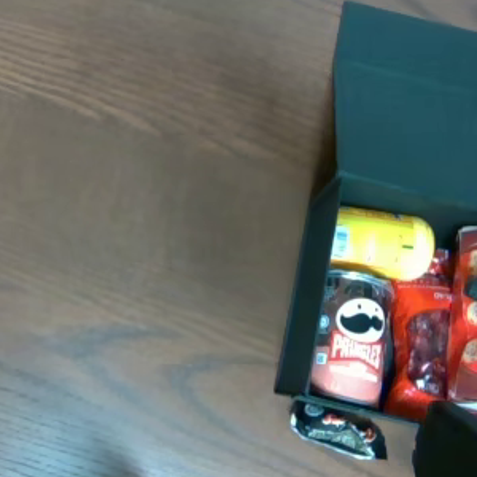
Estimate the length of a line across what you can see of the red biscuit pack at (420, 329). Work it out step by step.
Real size ≈ 12.3 cm
Edges: (414, 418), (425, 276)
Size in the image = √((425 - 414)² + (418 - 276)²) = 142 px
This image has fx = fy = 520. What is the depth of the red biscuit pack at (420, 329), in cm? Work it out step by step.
Distance = focal length · real size / size in the image = 520 · 12.3 / 142 = 45.0 cm
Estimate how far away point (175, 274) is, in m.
0.479
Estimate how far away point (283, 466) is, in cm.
44.3
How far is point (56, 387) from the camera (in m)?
0.451
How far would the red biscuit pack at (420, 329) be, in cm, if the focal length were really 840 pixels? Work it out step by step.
Distance = focal length · real size / size in the image = 840 · 12.3 / 142 = 72.8 cm
